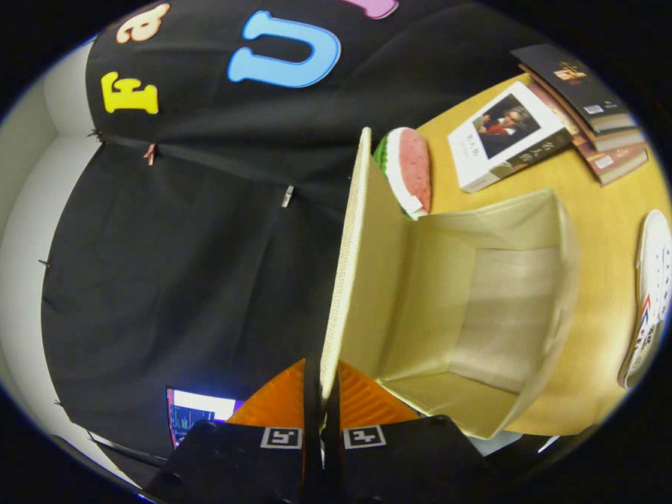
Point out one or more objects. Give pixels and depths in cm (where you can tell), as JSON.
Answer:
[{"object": "desk", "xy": [594, 206]}, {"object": "watermelon slice", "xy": [409, 169], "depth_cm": 50.2}, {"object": "storage box", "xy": [496, 311], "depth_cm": 32.0}, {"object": "white shoe", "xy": [652, 296]}]

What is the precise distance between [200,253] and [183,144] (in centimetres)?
61.4

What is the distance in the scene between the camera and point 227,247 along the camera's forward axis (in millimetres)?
995

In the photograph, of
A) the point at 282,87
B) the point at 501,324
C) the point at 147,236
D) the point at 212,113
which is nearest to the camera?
the point at 501,324

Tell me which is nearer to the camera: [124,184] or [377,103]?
[377,103]

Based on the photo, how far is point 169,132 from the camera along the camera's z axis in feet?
2.633

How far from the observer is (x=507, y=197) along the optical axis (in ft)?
1.213

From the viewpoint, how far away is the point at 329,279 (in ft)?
3.748

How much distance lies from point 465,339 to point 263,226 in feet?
3.148

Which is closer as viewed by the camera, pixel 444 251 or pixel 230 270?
pixel 444 251

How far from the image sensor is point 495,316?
31.9cm

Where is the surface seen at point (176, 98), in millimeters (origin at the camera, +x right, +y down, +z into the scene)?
(-598, -694, 613)

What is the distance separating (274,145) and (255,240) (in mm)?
489

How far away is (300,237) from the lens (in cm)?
114.0

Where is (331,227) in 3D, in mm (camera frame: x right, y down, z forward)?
(-21, -139, 1198)

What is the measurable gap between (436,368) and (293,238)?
916 mm

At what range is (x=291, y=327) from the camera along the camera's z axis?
1.039 meters

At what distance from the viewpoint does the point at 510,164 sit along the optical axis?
319 millimetres
